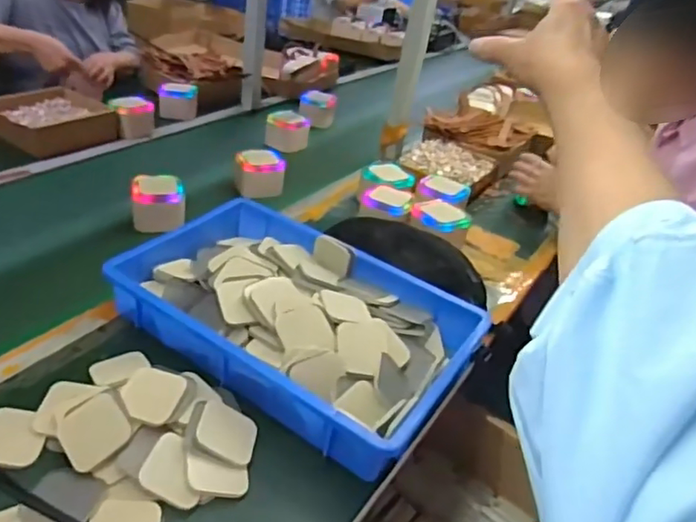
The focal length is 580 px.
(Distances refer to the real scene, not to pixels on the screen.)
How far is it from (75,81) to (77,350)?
961 millimetres

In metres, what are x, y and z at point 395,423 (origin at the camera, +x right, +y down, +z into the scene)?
(0.046, 0.167, 0.607)

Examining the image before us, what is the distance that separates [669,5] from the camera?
1.086 meters

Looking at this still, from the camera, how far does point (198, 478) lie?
1.886 ft

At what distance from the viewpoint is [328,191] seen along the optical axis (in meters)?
1.213

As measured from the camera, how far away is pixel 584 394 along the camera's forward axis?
27.1 centimetres

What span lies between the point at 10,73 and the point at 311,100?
0.843 metres

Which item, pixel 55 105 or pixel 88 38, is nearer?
pixel 55 105

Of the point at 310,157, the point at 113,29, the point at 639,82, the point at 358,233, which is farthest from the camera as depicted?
the point at 113,29

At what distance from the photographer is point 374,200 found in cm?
106.5

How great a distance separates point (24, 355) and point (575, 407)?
653 mm

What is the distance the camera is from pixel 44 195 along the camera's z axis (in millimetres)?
1067

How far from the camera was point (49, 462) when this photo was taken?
1.862 ft

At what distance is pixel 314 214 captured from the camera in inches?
44.36

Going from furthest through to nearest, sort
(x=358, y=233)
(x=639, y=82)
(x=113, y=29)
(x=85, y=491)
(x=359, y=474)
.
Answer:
(x=113, y=29) → (x=639, y=82) → (x=358, y=233) → (x=359, y=474) → (x=85, y=491)

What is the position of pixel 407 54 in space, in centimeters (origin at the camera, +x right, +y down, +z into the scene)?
(12.7, -45.9, 129.6)

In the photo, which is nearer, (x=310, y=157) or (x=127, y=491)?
(x=127, y=491)

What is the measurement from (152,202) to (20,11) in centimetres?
87.1

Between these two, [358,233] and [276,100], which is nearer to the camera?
[358,233]

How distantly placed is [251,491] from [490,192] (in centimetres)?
97.1

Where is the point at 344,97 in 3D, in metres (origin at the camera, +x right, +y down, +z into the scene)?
(-0.015, -0.517, 1.827)

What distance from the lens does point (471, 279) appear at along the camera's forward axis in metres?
0.946

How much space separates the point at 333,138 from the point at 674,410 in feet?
4.561
